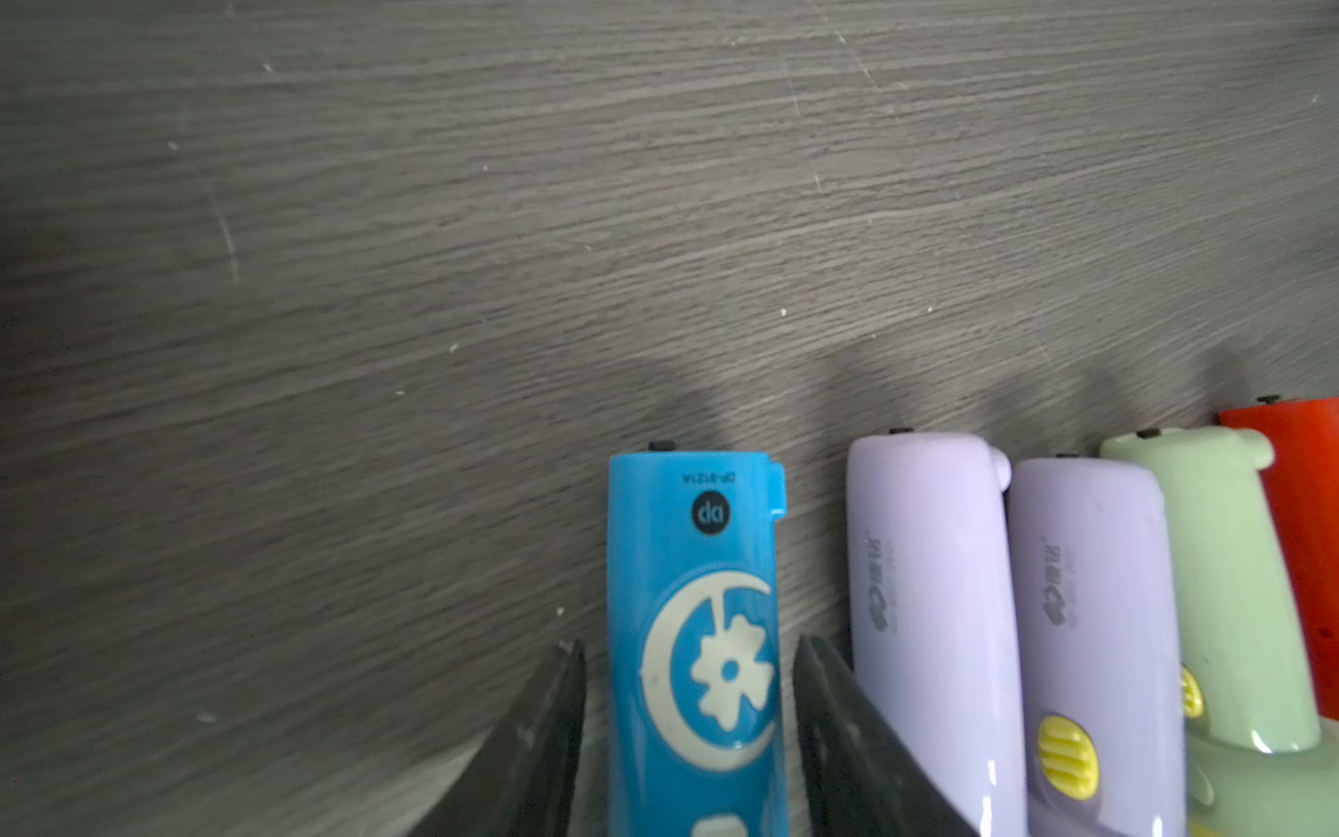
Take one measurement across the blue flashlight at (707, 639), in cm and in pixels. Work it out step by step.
Physical size: about 3.0 cm
Edges: (609, 639), (779, 639)
Size in pixels = 779 - 609 = 170 px
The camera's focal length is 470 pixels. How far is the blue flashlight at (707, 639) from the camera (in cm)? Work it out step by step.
Distance = focal length * physical size / size in pixels = 470 * 3.0 / 170 = 8.3 cm
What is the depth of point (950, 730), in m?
0.101
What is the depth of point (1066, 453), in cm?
16.4
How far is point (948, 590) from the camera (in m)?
0.104
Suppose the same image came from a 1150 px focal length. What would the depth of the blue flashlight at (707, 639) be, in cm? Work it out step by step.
Distance = focal length * physical size / size in pixels = 1150 * 3.0 / 170 = 20.3 cm
